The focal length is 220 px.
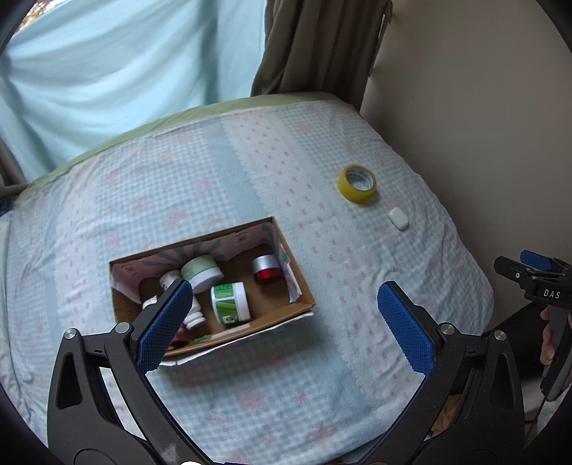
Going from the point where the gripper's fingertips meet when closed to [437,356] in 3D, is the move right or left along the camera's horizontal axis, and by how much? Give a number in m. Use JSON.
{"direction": "right", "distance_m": 0.054}

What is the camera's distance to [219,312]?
312 mm

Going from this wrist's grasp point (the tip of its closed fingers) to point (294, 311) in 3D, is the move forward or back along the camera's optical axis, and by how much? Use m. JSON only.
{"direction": "forward", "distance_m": 0.172}

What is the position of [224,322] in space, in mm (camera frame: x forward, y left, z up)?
(322, 101, -169)

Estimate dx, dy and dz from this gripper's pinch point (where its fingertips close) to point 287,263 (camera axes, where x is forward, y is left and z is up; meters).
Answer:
(0.231, -0.002, -0.038)

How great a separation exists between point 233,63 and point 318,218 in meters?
0.758

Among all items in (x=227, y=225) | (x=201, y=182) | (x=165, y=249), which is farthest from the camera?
(x=201, y=182)

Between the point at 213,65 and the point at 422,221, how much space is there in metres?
0.938

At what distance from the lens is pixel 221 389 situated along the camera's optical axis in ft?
0.947

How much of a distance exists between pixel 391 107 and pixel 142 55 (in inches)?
39.71

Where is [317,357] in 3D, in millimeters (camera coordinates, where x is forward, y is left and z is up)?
(342, -56, -251)

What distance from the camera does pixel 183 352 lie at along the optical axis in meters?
0.244

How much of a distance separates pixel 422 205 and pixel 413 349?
0.592m

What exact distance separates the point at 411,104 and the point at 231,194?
29.10 inches

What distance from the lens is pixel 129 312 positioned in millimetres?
282

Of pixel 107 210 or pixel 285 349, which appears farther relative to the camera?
pixel 107 210

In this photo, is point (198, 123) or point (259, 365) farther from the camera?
point (198, 123)

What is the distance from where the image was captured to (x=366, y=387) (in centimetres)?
30.9

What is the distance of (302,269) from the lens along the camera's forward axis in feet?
1.417

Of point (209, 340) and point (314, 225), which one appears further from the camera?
point (314, 225)

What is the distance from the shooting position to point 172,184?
1.584 ft

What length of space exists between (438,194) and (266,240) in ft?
2.279

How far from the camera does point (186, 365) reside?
0.300m

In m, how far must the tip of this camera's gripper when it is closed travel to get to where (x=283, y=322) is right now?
0.196

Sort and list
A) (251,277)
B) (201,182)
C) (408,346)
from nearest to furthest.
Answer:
(408,346) → (251,277) → (201,182)

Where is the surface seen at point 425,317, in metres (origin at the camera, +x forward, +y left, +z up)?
(0.072, -0.058, -0.041)

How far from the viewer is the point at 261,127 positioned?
617 mm
